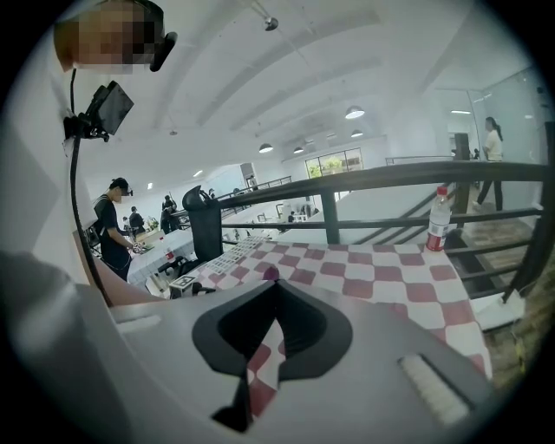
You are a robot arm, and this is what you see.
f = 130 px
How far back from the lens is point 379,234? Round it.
Point 379,234 sits about 1.61 metres away.
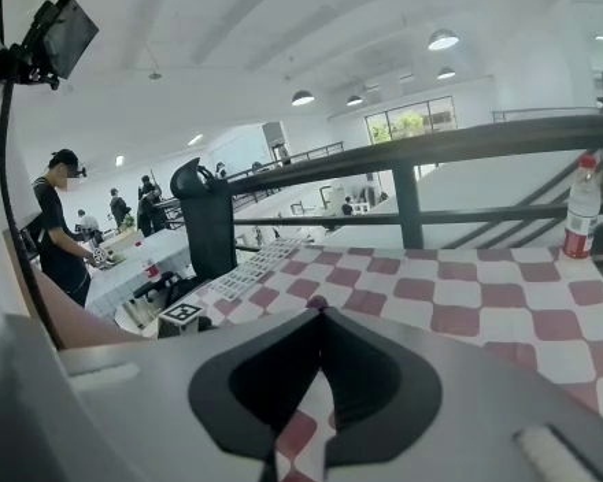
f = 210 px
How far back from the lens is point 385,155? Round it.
Point 385,155 sits about 0.51 metres away.
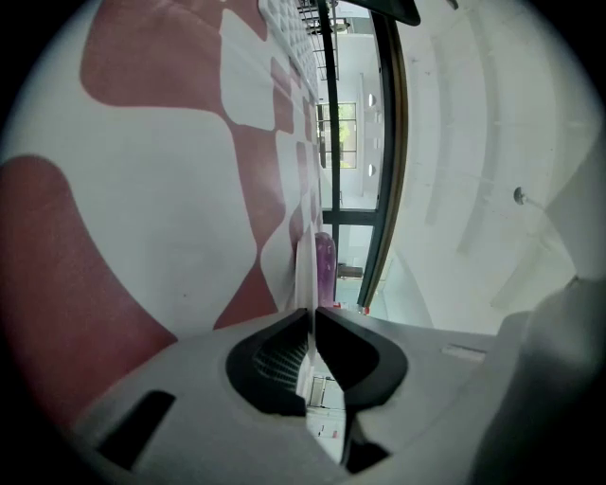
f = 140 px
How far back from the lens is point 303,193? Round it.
Point 303,193 sits about 0.23 metres away.
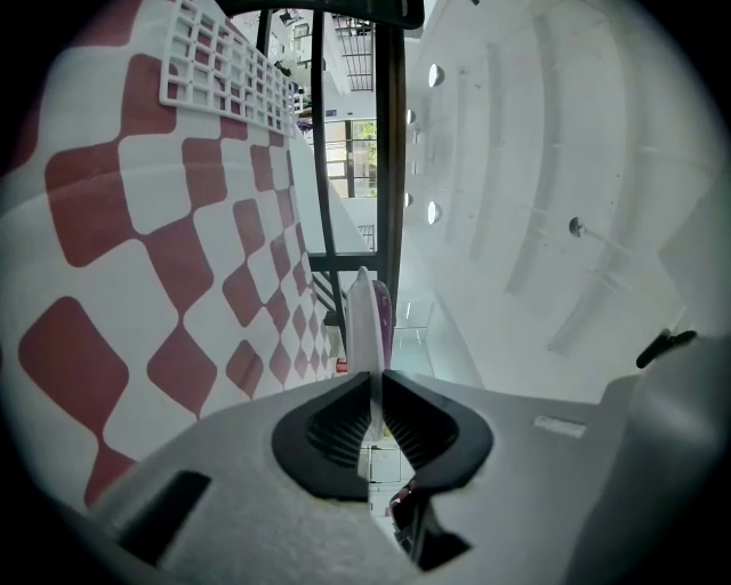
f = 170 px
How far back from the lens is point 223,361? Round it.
Point 223,361 sits about 0.18 metres away.
